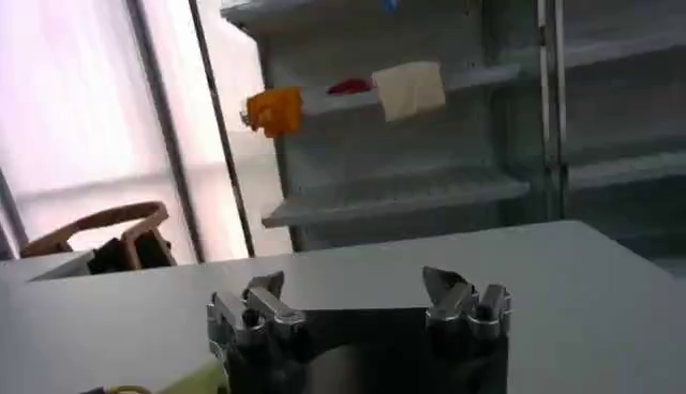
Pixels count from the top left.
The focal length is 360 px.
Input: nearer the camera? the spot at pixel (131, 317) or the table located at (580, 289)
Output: table located at (580, 289)
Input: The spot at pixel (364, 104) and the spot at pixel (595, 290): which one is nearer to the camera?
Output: spot at pixel (595, 290)
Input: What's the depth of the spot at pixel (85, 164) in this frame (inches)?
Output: 79.9
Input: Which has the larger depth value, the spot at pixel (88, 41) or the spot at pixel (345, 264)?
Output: spot at pixel (88, 41)
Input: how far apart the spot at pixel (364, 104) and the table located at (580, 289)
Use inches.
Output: 33.8
